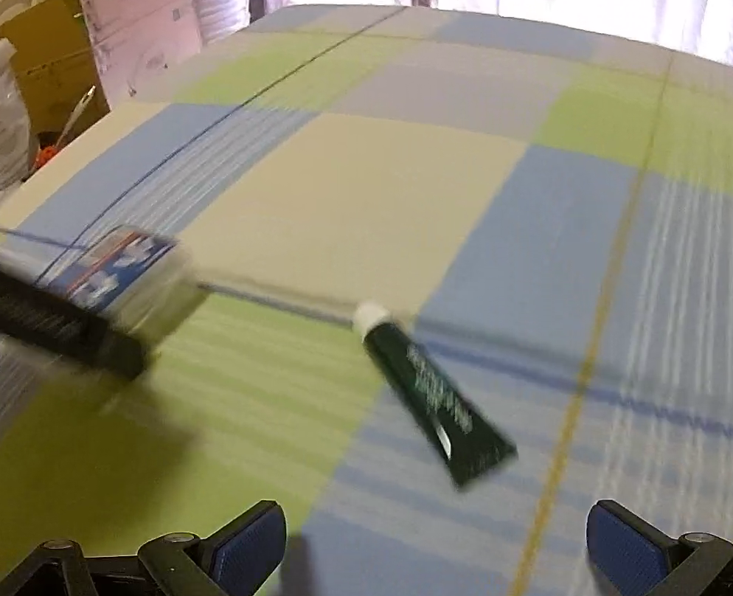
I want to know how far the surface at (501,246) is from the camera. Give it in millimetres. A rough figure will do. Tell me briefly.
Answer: 248 mm.
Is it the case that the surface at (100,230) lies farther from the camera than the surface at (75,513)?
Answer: Yes.
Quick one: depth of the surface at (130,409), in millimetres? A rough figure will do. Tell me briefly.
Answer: Roughly 203 mm from the viewpoint.
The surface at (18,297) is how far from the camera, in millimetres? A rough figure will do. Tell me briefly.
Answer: Depth: 141 mm.
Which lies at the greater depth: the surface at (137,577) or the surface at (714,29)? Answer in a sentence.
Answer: The more distant is the surface at (714,29).
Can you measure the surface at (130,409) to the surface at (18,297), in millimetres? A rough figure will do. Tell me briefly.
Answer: Close to 77 mm.
